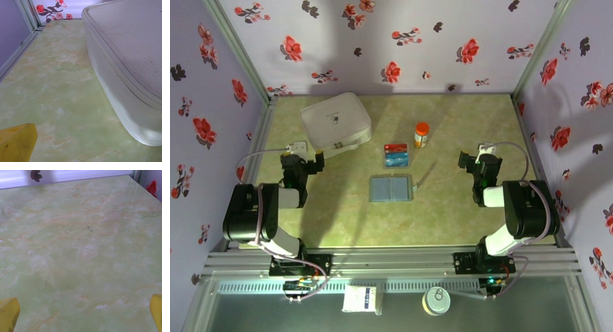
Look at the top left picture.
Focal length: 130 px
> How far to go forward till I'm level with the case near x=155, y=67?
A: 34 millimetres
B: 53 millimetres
A: 34 millimetres
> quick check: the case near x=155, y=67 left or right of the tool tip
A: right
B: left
A: right
